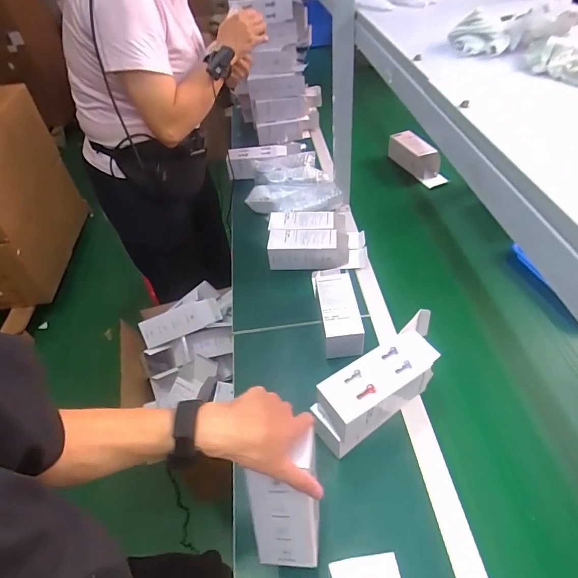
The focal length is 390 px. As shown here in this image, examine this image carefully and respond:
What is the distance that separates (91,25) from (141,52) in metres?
0.10

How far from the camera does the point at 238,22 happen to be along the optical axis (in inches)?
36.47

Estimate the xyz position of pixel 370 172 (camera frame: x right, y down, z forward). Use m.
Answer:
(0.282, -0.401, 1.349)

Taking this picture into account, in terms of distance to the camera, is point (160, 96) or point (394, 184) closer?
point (160, 96)

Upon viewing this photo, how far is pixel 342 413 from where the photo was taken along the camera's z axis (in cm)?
54.5

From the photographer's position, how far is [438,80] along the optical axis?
57.5cm

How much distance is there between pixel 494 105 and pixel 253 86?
103.0 cm

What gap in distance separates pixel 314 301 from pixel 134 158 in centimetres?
56.5

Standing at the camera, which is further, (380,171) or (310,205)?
(380,171)

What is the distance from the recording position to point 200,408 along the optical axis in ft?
1.30

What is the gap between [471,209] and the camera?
40.68 inches

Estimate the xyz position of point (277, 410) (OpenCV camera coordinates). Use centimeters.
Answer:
(-1.3, 13.3, 43.0)

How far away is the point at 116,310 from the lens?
2079 millimetres

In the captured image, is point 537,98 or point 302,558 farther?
point 537,98

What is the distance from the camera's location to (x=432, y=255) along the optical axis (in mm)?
1023

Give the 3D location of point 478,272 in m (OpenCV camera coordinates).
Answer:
(0.460, -0.039, 0.952)

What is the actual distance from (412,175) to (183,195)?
711mm

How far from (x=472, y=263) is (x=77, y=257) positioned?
6.876 ft

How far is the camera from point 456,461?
79.3cm

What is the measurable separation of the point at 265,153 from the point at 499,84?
81.9 cm

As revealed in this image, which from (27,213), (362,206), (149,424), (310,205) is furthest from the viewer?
(27,213)

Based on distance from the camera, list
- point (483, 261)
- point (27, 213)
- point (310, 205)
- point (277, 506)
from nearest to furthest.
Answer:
point (277, 506) < point (483, 261) < point (310, 205) < point (27, 213)

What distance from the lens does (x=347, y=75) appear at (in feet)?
3.70
